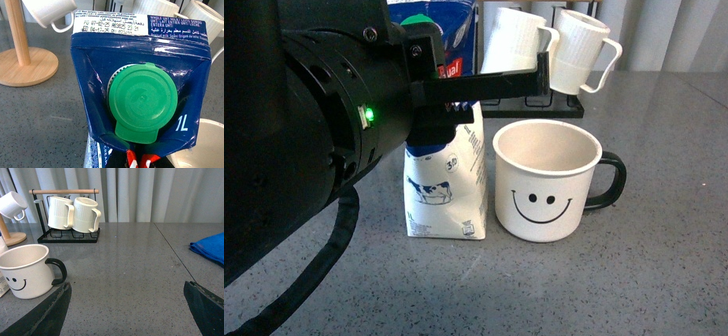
Please tell me the depth of the round green cap at (142, 100) as seen from the camera.
Roughly 7.8 centimetres from the viewpoint.
Looking at this photo, what's the depth of the spot at pixel (123, 95)?
Around 7.8 centimetres.
What's the camera's distance to the spot at pixel (212, 111)?
Close to 34.8 centimetres.
